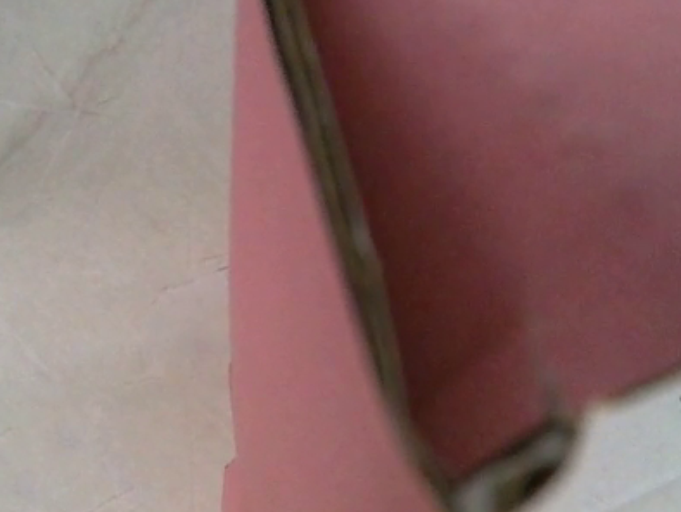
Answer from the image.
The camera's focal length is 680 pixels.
The z-distance from the camera to the point at (197, 4) is 0.227 m.
In this image, the depth of the point at (220, 341) is roughly 0.218 m.
As the crow flies, the point at (185, 2) to the point at (197, 4) is 0.004 m.
The camera is separated from the point at (33, 505) by 0.200 m.
The distance between the lens and the point at (171, 106) is 0.222 m.
The point at (185, 2) sits 0.226 m from the camera.
A string stretched from the point at (220, 341) to the point at (33, 505) would measure 0.080 m.
